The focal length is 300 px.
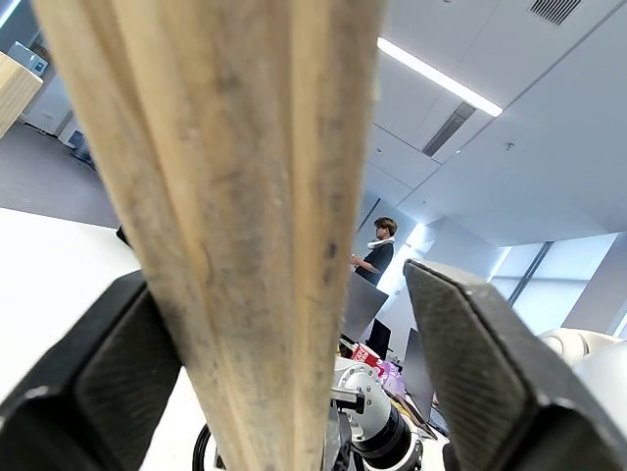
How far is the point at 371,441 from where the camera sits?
304 millimetres

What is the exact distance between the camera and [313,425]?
8.7 centimetres

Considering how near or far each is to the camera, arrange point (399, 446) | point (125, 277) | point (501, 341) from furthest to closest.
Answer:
1. point (399, 446)
2. point (125, 277)
3. point (501, 341)

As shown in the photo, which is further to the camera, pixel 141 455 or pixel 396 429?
pixel 396 429

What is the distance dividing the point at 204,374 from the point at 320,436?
0.044 metres

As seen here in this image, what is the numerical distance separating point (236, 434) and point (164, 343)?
0.038 metres

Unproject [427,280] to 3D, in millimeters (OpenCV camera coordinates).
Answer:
(30, 8, 79)

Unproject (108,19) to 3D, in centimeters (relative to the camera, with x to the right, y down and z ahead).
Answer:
(-2.1, -2.4, 3.1)

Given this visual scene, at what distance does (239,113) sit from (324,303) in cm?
3.9

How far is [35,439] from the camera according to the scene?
0.042 metres

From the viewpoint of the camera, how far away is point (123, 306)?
62 mm

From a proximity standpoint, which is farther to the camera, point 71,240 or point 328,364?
point 71,240

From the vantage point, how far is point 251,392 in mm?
75

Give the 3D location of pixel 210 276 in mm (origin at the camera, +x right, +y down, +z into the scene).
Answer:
(-19, 5, 56)

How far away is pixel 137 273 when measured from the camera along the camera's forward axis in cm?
7.4

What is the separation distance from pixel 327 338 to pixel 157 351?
39 mm

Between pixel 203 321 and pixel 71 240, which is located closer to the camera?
pixel 203 321

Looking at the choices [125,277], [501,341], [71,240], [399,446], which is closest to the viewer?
[501,341]

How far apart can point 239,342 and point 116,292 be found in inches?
1.18

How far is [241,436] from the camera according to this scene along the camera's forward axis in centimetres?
8.8

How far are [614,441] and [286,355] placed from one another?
0.055 meters

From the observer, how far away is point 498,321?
58 mm

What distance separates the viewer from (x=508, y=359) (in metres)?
0.051
